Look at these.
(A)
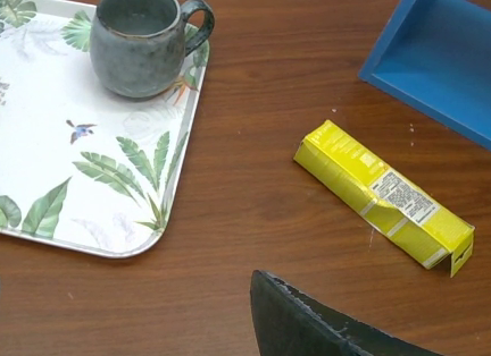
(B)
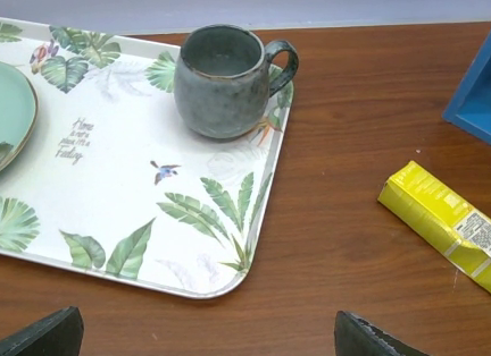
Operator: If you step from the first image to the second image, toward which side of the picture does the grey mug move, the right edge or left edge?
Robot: Right edge.
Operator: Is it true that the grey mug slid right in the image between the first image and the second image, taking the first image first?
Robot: Yes.
